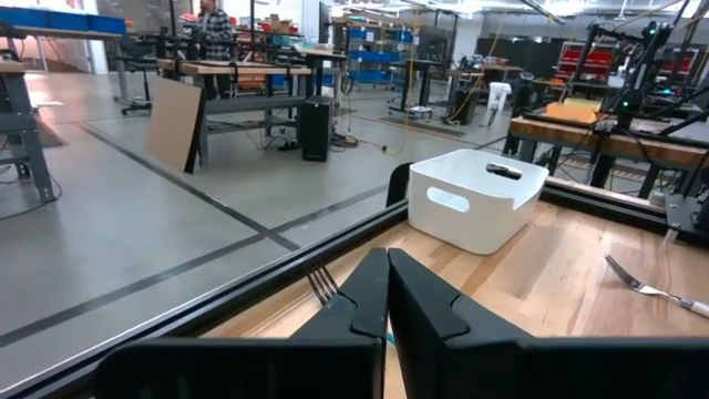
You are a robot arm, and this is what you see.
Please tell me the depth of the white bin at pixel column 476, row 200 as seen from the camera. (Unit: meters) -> 0.4
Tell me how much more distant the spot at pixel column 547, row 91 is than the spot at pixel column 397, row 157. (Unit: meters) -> 0.9
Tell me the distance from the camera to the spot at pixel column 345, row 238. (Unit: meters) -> 0.4
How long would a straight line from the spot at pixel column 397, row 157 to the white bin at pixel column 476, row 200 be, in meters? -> 3.6
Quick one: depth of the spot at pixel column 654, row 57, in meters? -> 1.4
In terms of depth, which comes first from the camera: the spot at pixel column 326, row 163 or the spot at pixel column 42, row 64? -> spot at pixel column 326, row 163
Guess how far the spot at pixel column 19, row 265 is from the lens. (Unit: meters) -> 1.7
